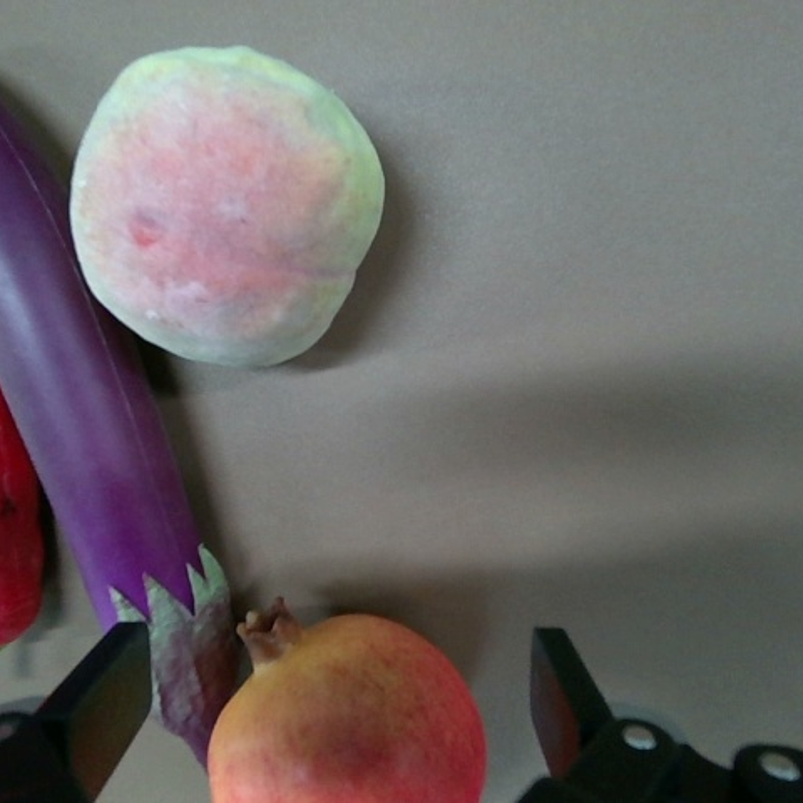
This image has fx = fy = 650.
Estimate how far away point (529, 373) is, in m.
0.198
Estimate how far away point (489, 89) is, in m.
0.189
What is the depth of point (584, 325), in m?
0.193
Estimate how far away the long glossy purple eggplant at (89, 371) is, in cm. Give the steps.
True span ~ 3.7 cm
Opposite edges: (11, 408), (134, 351)
Span in the image = sqrt((134 - 11)**2 + (408 - 351)**2) = 136 px
Depth = focal length * true span / span in the image = 650 * 3.7 / 136 = 17.7 cm
